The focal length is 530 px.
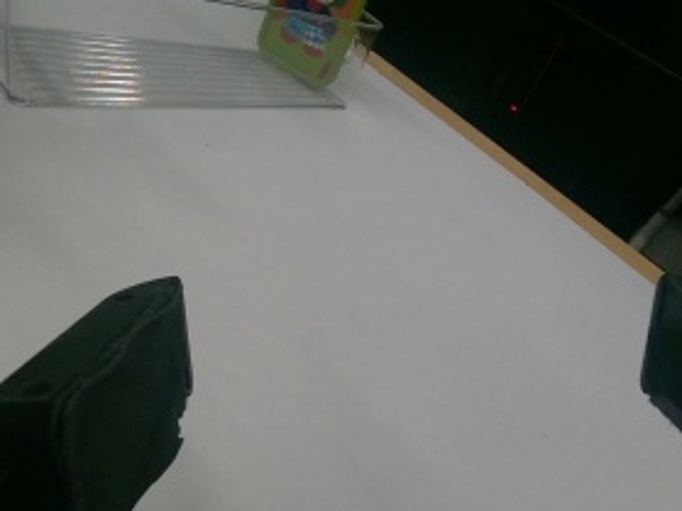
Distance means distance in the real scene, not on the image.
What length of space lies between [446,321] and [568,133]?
65.40 inches

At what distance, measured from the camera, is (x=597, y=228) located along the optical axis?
52.2 cm

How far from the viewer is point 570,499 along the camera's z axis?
22.2 cm

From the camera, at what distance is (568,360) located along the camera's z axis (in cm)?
29.9

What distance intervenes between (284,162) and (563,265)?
216 millimetres

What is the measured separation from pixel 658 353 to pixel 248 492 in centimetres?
14.0

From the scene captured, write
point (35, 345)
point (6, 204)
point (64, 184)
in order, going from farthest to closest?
point (64, 184)
point (6, 204)
point (35, 345)

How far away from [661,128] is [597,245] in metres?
1.301

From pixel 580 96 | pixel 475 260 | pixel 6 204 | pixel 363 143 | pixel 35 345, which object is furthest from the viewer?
pixel 580 96

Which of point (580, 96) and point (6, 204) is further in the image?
point (580, 96)

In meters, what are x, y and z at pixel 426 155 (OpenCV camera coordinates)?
(0.073, -0.084, 0.445)

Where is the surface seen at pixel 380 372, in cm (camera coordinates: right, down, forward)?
(1.8, 5.3, 23.9)

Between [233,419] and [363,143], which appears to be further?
[363,143]

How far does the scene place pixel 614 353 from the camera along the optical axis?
322 millimetres

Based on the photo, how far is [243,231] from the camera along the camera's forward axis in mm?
280

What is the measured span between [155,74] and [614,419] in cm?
35.8

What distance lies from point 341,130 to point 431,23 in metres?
1.293

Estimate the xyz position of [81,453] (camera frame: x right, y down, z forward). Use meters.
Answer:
(-0.030, 0.023, 0.062)

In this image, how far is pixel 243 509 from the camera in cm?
17.3

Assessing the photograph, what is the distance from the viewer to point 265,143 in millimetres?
360

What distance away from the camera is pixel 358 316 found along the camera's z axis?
262 mm

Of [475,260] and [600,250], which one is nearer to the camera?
[475,260]

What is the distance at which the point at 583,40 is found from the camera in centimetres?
104.9
